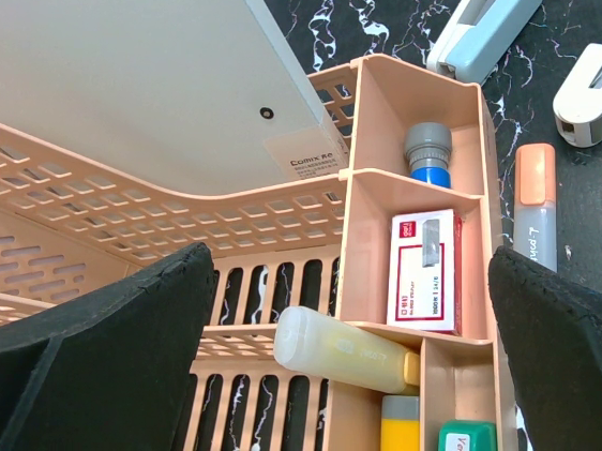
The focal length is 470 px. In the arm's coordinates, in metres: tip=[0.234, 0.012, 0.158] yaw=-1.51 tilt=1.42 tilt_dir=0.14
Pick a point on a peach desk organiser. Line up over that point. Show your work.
Peach desk organiser: pixel (39, 225)
Where the gripper would land: (443, 330)
Offset right in the image ≈ -0.266 m
Offset up in the image ≈ 0.085 m
Image right, in the arm's axes = (cos(yaw), sin(yaw)) = (cos(-1.51), sin(-1.51)) = (0.061, -0.998)
Image up, in the arm's axes = (-sin(yaw), cos(yaw)) = (0.998, 0.061)
Move = offset right * image right + offset up * image up = -0.266 * (0.061, -0.998) + 0.085 * (0.998, 0.061) = (0.069, 0.271) m
Target = tip + move = (0.234, 0.012) + (0.069, 0.271) = (0.303, 0.283) m
Length of the move = sqrt(0.069^2 + 0.271^2) = 0.280 m
Lined up already (within 0.02 m)? 0.280 >= 0.02, so no
